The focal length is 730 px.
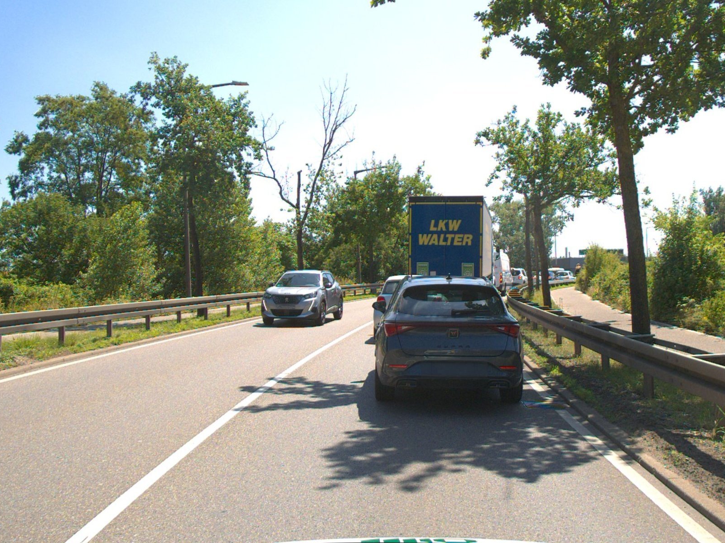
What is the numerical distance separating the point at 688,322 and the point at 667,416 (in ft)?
38.1

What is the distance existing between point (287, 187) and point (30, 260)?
16.0 meters

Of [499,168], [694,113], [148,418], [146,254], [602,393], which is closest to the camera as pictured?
[148,418]

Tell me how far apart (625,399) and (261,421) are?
12.5 feet

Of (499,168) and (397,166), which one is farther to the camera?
(397,166)

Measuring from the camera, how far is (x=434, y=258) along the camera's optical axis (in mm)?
25202

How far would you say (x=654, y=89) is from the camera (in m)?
10.8

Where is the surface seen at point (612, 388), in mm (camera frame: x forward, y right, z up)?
(8407, 2898, -1296)

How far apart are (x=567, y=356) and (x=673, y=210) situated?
8980mm

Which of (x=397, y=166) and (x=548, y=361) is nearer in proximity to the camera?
(x=548, y=361)

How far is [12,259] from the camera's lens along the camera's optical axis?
39.0 m

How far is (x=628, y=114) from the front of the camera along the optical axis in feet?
37.3

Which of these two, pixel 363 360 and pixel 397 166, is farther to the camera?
pixel 397 166

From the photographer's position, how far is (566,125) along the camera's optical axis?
22.7m

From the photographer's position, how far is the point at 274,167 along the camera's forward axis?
3363 centimetres

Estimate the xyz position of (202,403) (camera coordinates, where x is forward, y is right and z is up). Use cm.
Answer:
(843, -183, -144)

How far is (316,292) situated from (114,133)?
105 ft

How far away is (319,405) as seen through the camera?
846cm

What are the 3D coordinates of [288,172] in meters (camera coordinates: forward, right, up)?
(34.54, -3.48, 4.44)

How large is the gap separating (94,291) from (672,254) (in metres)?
25.1

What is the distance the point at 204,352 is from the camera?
13.7 meters

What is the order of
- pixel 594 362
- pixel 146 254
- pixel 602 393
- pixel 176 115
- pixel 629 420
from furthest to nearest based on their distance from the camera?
pixel 146 254, pixel 176 115, pixel 594 362, pixel 602 393, pixel 629 420

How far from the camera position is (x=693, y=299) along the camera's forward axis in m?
17.3
